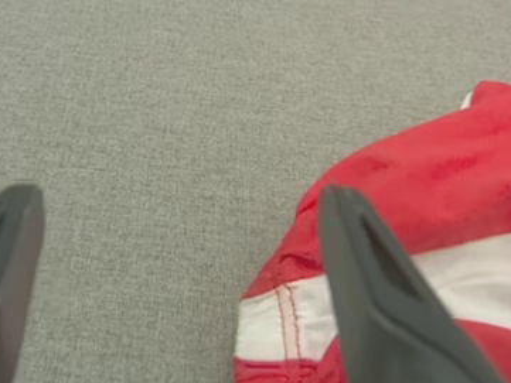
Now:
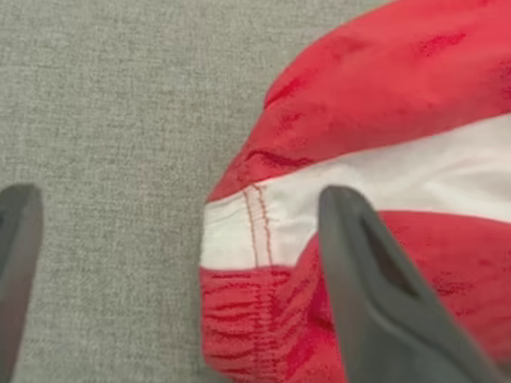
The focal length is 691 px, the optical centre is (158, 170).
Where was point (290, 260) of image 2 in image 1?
[317, 355]
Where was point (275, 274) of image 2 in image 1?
[302, 367]
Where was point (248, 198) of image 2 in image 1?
[279, 297]
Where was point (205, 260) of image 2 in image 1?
[240, 351]
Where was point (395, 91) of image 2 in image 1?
[413, 207]
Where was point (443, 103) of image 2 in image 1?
[456, 220]
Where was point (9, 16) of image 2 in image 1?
[69, 123]
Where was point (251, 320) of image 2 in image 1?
out of view
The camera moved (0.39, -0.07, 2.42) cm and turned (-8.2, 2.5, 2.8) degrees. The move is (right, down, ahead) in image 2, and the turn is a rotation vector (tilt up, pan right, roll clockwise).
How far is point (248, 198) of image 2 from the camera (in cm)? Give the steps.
In image 1: (279, 297)
Lens distortion: small
Without the rotation = (279, 297) rotated by (8.2, -2.5, -2.8) degrees = (250, 191)
Parallax in y = 191 − 198 = -7 px, too small to triangulate
Estimated depth ≈ 17.2 cm
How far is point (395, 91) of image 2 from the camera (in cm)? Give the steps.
In image 1: (413, 207)
Lens distortion: small
Without the rotation = (413, 207) rotated by (8.2, -2.5, -2.8) degrees = (379, 96)
Parallax in x = 379 − 395 = -16 px
Pixels from centre = 379 − 158 = 221 px
Depth = (focal length × move right − pixels from centre × move ahead) / parallax = (691 × 0.39 − 221 × 2.42) / (-16) = (269.49 − 534.82) / (-16) = -265.33 / (-16) = 16.6 cm
